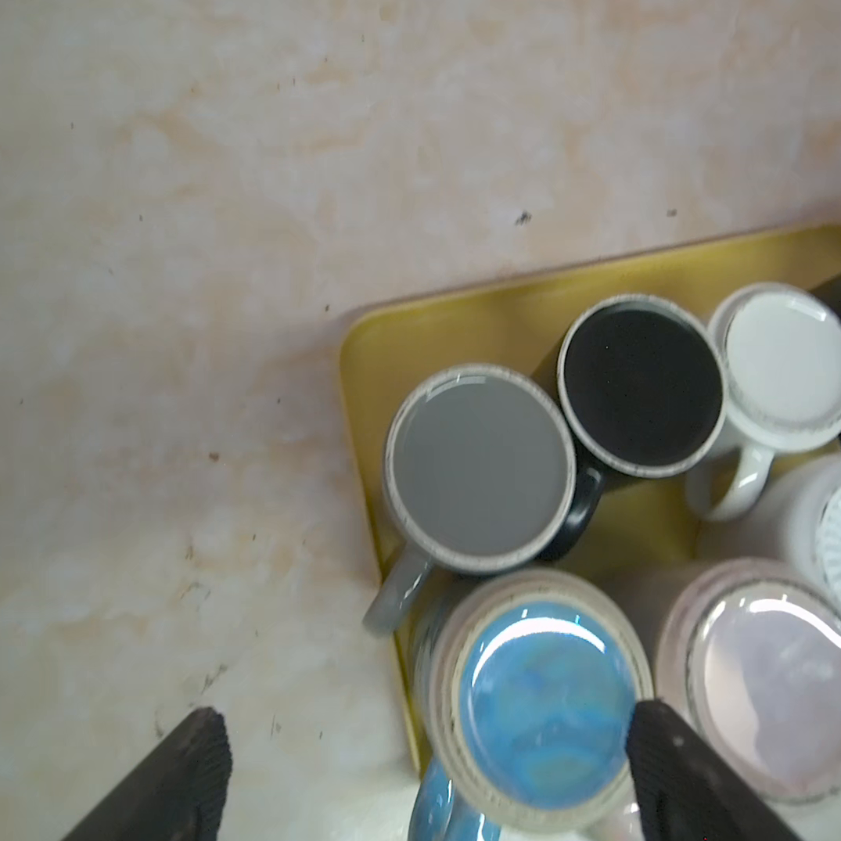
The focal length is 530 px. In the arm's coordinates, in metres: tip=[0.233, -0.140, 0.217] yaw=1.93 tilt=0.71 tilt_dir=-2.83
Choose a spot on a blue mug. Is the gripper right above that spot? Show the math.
Blue mug: pixel (546, 702)
Spot straight below the gripper: (402, 634)
Offset right in the picture: about 0.050 m
Offset up in the picture: about -0.012 m
Picture right, in the arm's axes = (cos(yaw), sin(yaw)) = (cos(1.93), sin(1.93)) = (-0.352, 0.936)
Picture up, in the arm's axes = (-sin(yaw), cos(yaw)) = (-0.936, -0.352)
Move = offset right * picture right + offset up * picture up = 0.050 * (-0.352, 0.936) + (-0.012) * (-0.936, -0.352) = (-0.006, 0.051) m
Target = tip + move = (0.233, -0.140) + (-0.006, 0.051) = (0.227, -0.089) m
Length of the move = sqrt((-0.006)^2 + 0.051^2) = 0.051 m
Lined up (within 0.02 m)? 0.051 >= 0.02, so no
